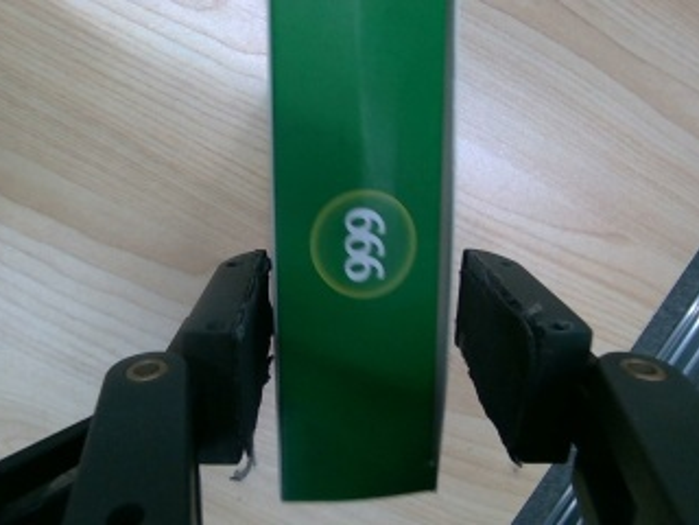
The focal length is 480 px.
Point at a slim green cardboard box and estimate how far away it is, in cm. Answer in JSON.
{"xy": [357, 49], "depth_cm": 7.5}
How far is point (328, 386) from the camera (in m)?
0.08
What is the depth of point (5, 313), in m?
0.21
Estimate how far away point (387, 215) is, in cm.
7.9
